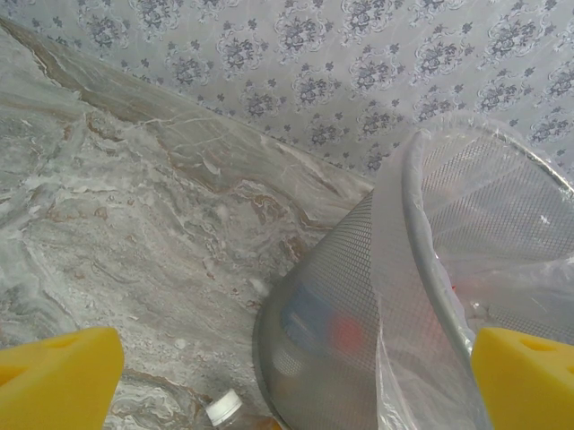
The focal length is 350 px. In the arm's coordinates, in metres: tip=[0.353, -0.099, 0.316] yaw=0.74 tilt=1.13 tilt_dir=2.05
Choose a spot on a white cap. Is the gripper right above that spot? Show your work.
White cap: pixel (226, 407)
Where the gripper would land: (136, 426)
Error right in the image: about 0.065 m
Error up in the image: about 0.015 m
Image right, in the arm's axes = (cos(yaw), sin(yaw)) = (cos(0.74), sin(0.74)) = (0.738, 0.674)
Image up, in the arm's axes = (-sin(yaw), cos(yaw)) = (-0.674, 0.738)
Move = error right * image right + error up * image up = 0.065 * (0.738, 0.674) + 0.015 * (-0.674, 0.738) = (0.038, 0.055) m
Goal = tip + move = (0.353, -0.099) + (0.038, 0.055) = (0.391, -0.044) m
Length of the move = sqrt(0.038^2 + 0.055^2) = 0.067 m
Lined up (within 0.02 m)? 0.067 >= 0.02, so no
